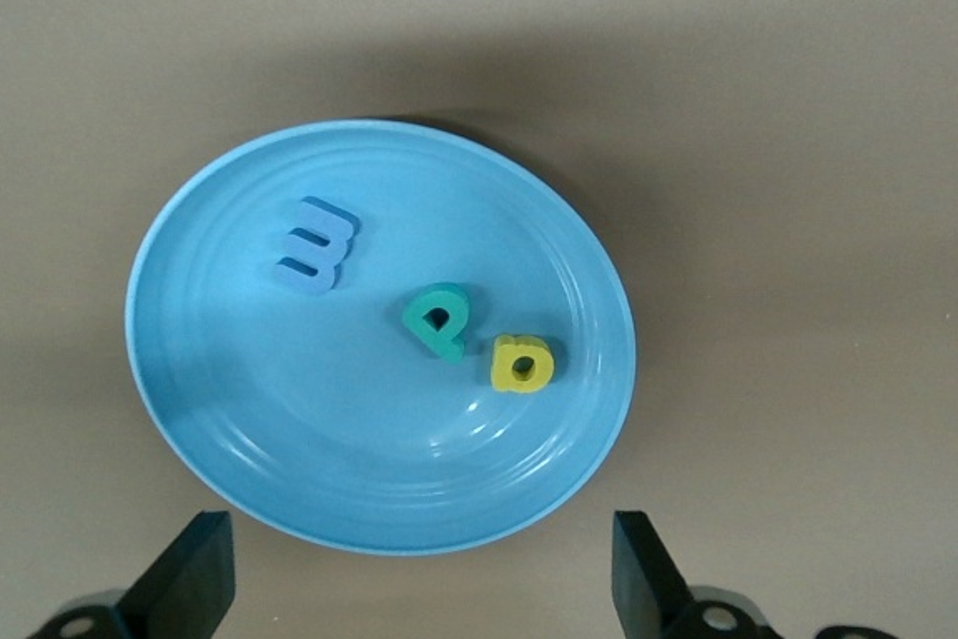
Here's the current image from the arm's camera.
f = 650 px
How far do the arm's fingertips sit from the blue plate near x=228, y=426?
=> Approximately 5.8 inches.
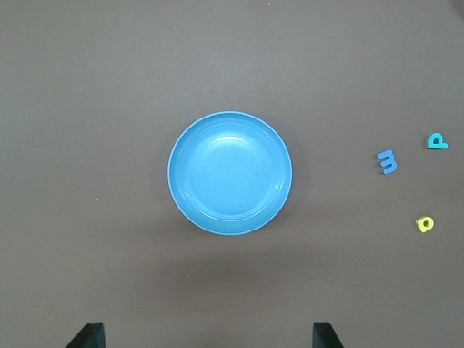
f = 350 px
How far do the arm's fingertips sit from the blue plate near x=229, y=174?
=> Approximately 16.8 inches.
